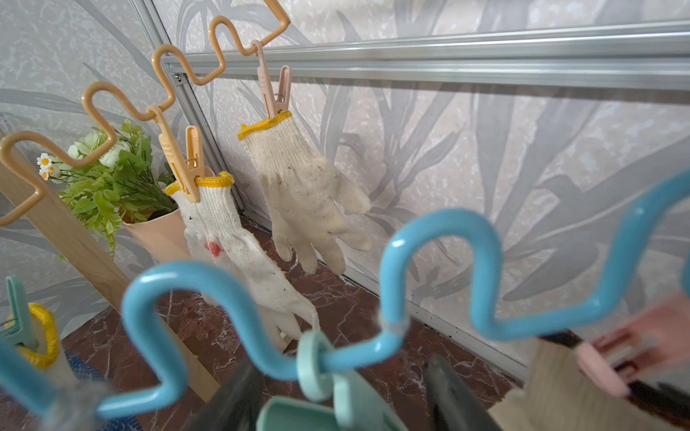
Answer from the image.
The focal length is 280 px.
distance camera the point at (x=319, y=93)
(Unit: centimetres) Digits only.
41.0
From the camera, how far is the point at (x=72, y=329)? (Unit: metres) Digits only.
0.646
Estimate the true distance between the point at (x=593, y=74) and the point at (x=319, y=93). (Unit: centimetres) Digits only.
30.9
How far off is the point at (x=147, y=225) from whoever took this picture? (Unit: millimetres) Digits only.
519
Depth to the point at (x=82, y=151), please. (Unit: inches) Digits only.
17.7
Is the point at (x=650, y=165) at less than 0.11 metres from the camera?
No
